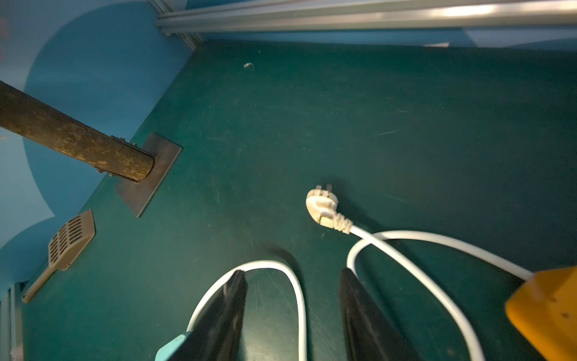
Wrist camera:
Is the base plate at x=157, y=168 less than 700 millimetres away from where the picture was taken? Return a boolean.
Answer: True
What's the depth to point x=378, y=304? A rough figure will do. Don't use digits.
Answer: One hundred eighty-seven millimetres
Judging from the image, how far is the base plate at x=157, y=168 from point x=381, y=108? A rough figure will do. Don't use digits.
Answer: Four hundred thirty-six millimetres
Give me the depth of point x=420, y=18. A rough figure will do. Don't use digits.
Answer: Two hundred thirteen millimetres
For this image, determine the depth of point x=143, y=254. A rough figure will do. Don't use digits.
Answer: Three hundred forty-five millimetres
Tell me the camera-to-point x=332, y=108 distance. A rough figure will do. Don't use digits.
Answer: Two hundred ninety-nine millimetres
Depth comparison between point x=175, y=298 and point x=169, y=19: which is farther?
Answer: Point x=169, y=19
